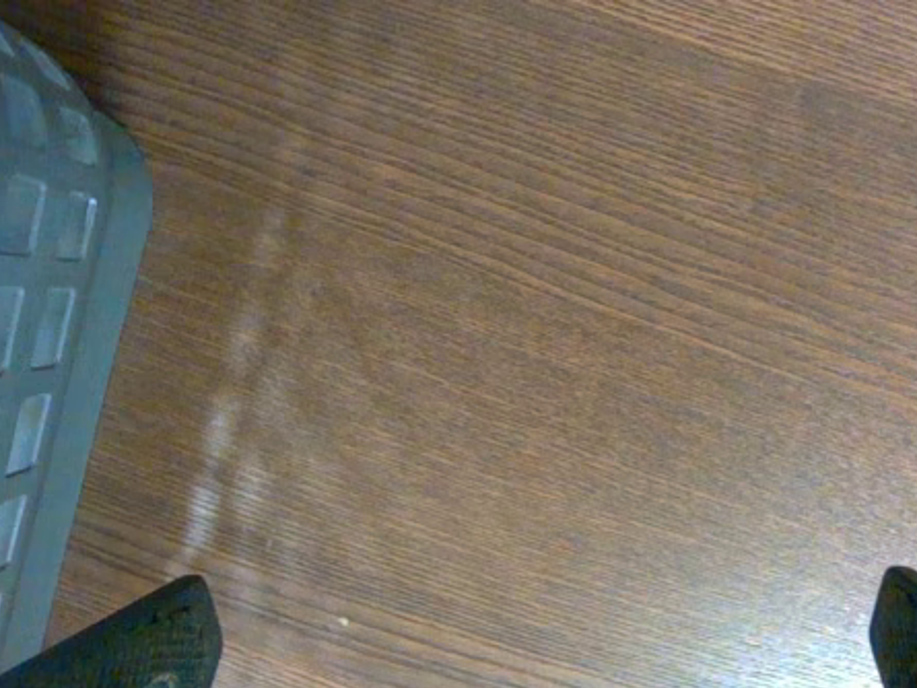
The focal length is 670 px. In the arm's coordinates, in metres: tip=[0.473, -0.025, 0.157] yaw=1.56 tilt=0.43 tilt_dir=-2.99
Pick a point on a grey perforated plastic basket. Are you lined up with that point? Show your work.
Grey perforated plastic basket: at (19, 182)
Spot straight below the gripper: (578, 444)
Error right in the image: about -0.153 m
Error up in the image: about 0.082 m
Image right, in the arm's axes = (cos(yaw), sin(yaw)) = (cos(1.56), sin(1.56)) = (0.011, 1.000)
Image up, in the arm's axes = (-sin(yaw), cos(yaw)) = (-1.000, 0.011)
Move = error right * image right + error up * image up = -0.153 * (0.011, 1.000) + 0.082 * (-1.000, 0.011) = (-0.084, -0.152) m
New position = tip + move = (0.473, -0.025) + (-0.084, -0.152) = (0.389, -0.177) m
Length of the move = sqrt((-0.084)^2 + (-0.152)^2) = 0.174 m
Lined up (within 0.02 m)? 0.174 >= 0.02, so no
